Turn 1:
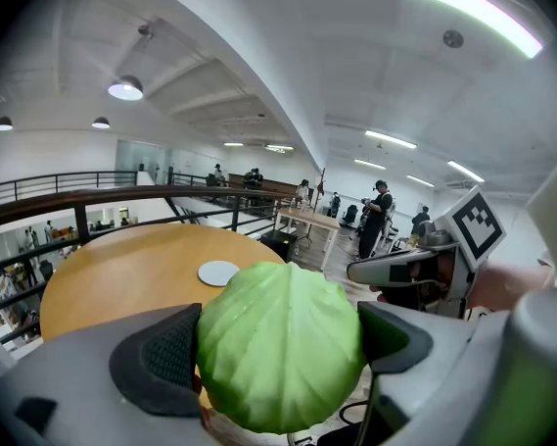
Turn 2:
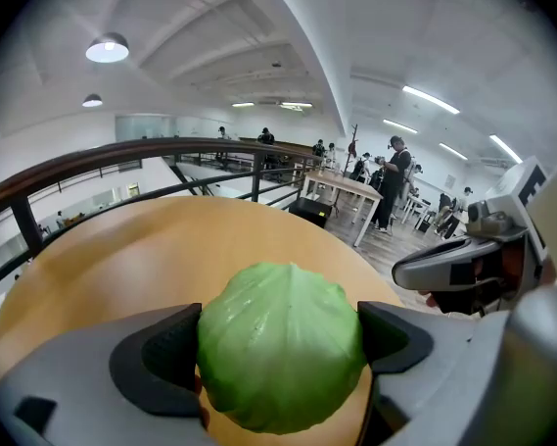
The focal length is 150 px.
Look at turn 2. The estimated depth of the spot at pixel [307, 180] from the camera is 1.86m.
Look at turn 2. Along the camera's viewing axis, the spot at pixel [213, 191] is 5.27m out.
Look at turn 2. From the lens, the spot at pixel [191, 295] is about 0.21m away.
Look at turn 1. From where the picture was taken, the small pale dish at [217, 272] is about 0.51m away.
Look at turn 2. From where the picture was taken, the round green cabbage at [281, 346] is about 0.05m away.
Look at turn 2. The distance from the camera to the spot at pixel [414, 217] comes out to 4.49m.
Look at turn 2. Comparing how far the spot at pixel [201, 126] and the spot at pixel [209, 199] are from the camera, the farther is the spot at pixel [201, 126].
